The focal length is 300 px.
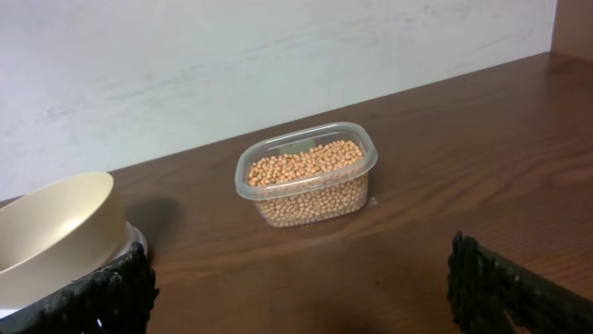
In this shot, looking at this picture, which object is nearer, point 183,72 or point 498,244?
point 498,244

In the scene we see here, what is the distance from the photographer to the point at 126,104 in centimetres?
56.3

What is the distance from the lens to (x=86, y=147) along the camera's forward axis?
599 millimetres

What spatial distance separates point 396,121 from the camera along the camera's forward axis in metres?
0.508

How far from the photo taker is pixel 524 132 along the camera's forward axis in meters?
0.393

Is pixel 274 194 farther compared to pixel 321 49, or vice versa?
pixel 321 49

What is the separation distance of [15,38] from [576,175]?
2.643 feet

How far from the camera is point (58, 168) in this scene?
0.616m

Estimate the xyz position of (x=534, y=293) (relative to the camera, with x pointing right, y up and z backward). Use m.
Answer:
(0.049, -0.026, -0.060)

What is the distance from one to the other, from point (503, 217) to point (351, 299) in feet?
0.556

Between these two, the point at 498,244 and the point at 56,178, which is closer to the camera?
the point at 498,244

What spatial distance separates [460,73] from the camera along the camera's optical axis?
60.2 cm

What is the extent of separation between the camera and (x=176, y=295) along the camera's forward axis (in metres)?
0.315

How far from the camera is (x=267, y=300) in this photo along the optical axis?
28.2cm

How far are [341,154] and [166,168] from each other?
15.14 inches

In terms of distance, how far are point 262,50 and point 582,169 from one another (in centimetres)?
47.5

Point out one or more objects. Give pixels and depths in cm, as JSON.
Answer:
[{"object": "empty white bowl", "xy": [51, 231], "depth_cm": 38.0}]

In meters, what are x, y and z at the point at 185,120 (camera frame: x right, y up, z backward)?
(-0.212, 0.089, -0.590)
